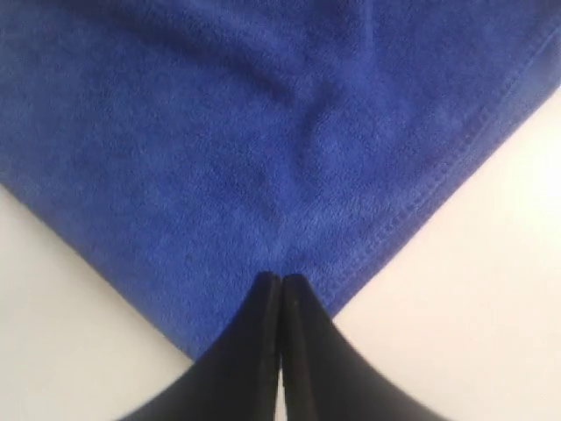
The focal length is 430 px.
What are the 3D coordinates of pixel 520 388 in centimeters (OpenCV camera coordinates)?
(11.6, 9.5, 21.0)

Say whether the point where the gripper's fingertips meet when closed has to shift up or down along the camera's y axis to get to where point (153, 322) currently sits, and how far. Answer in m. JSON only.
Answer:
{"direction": "down", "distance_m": 0.029}

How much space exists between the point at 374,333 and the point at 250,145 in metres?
0.11

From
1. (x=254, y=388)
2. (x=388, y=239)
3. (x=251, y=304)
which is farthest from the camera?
(x=388, y=239)

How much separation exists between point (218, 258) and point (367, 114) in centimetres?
9.6

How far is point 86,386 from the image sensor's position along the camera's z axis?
0.20 m

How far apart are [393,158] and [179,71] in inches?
4.23

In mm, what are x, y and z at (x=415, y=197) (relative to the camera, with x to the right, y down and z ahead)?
(62, 3, 197)

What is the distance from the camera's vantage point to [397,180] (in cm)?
19.7

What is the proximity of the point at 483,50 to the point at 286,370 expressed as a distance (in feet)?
0.57

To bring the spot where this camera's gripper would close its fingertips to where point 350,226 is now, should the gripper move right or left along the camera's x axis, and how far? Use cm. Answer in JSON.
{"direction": "right", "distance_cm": 3.3}

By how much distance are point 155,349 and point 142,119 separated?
0.354 feet

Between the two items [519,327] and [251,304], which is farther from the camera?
[519,327]

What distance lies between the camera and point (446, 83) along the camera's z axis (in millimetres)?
201

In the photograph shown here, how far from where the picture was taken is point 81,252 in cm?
20.2

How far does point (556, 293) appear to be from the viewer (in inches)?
8.31

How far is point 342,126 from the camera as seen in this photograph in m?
0.20

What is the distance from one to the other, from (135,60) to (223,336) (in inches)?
6.26

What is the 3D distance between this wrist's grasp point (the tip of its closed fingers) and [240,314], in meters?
0.03

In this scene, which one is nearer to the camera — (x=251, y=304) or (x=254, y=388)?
(x=254, y=388)

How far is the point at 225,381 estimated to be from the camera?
68 mm

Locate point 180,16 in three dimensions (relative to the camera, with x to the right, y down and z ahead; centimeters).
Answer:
(-4.4, -7.8, 19.3)

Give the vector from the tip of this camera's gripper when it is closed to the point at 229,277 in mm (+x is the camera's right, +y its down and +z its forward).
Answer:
(-23, 8, 80)

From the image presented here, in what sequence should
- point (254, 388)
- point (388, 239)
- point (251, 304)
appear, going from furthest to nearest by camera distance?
point (388, 239) > point (251, 304) > point (254, 388)

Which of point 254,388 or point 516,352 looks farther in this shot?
point 516,352

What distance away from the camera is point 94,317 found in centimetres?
20.4

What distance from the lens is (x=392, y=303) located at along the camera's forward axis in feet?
0.69
